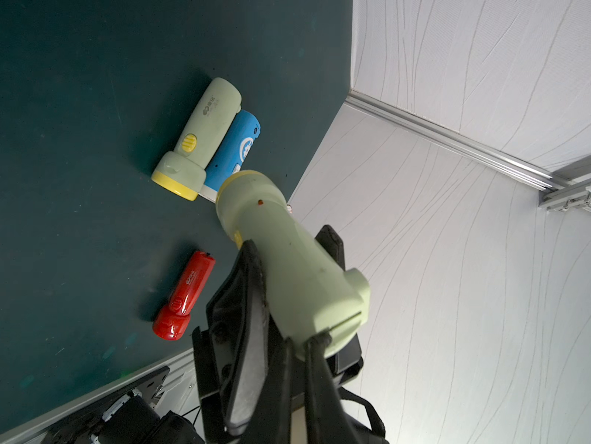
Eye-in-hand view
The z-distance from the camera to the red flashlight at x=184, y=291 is 0.372 metres.
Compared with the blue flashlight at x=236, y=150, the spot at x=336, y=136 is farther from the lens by 0.421 metres.
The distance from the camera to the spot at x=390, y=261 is 0.642 metres.
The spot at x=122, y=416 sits 0.374 metres from the camera.
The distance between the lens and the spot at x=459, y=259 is 0.613 metres.
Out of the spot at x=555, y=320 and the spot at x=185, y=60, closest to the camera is the spot at x=185, y=60.
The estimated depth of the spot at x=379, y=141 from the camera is 0.705 metres.
